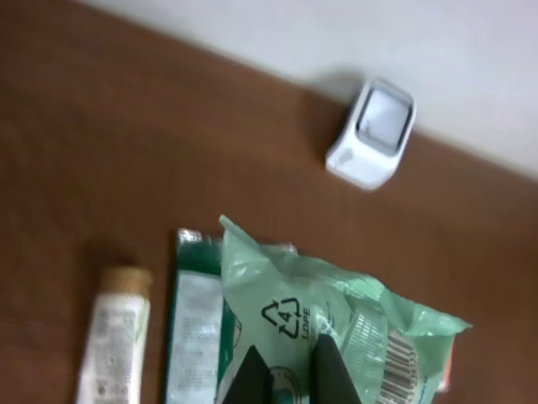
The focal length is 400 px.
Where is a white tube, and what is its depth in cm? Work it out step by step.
Location: (110, 381)
Endpoints: (85, 354), (142, 359)
Apparent span = √((142 − 85)² + (359 − 354)²) = 57 px
Actual span ≈ 5.1 cm
Distance from the camera = focal length × actual span / apparent span = 400 × 5.1 / 57 = 35.8 cm
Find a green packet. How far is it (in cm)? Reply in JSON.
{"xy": [296, 298], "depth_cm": 9.4}
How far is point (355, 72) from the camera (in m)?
0.579
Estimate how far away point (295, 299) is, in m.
0.093
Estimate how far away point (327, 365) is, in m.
0.076
